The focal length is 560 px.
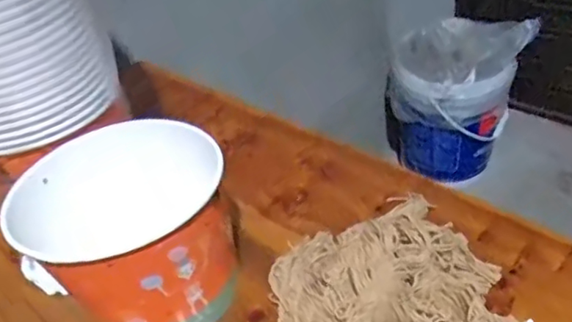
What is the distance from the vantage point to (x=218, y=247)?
1.588ft

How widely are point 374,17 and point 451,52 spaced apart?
22.4 centimetres

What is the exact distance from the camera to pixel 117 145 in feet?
1.674

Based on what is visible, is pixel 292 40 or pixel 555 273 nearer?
pixel 555 273

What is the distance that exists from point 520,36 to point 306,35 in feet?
1.933

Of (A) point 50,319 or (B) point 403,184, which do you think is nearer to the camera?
(A) point 50,319

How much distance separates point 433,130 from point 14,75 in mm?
1118

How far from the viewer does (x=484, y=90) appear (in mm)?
1367

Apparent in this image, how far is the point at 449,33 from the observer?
1.481m

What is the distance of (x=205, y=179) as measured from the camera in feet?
1.536

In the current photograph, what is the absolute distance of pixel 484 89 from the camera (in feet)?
4.494

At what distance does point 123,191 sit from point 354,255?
7.50 inches

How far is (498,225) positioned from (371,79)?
1.107 metres

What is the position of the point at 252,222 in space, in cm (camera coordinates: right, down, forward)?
(-3.2, 6.5, 60.6)

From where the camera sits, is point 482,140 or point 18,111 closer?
point 18,111

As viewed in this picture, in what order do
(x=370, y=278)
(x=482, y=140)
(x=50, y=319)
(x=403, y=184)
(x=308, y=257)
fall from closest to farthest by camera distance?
(x=370, y=278) < (x=308, y=257) < (x=50, y=319) < (x=403, y=184) < (x=482, y=140)

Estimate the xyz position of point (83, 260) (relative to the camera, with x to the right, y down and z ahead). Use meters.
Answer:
(-0.139, 0.071, 0.420)

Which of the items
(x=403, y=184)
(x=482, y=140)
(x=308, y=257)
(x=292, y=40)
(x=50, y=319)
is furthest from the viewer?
(x=292, y=40)

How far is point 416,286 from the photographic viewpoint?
1.518 ft

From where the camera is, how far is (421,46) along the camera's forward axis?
1.493 metres

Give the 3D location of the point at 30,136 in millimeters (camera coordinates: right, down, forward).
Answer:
(-217, -19, 539)

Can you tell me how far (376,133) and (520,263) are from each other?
121.5cm

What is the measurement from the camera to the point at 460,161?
1.477m
